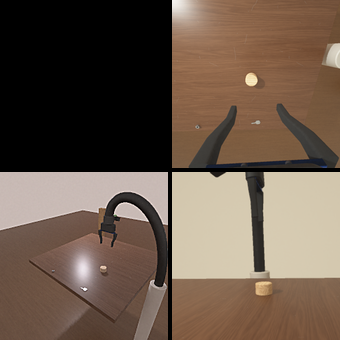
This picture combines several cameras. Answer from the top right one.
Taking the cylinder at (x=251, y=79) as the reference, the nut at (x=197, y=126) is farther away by 10.1 cm.
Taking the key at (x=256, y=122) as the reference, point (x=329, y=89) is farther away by 97.4 cm.
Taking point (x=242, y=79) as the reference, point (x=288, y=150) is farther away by 155.7 cm.
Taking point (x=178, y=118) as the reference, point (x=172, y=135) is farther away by 115.7 cm.
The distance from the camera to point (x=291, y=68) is 34.7 cm.
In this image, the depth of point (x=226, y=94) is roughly 36.9 cm.
